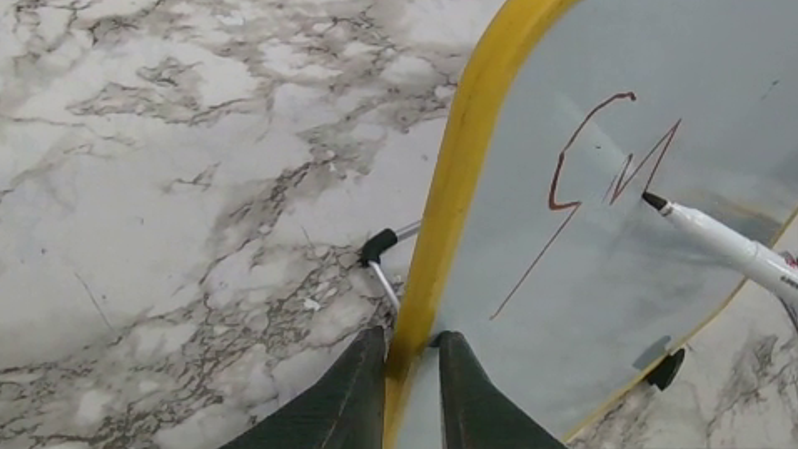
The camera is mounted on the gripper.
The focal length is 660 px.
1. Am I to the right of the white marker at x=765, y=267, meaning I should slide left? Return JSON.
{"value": false}
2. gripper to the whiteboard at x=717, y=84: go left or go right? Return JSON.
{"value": "right"}
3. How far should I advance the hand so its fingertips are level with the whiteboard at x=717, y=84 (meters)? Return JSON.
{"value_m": 0.053}
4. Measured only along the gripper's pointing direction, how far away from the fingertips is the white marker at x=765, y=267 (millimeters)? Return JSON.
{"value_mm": 35}
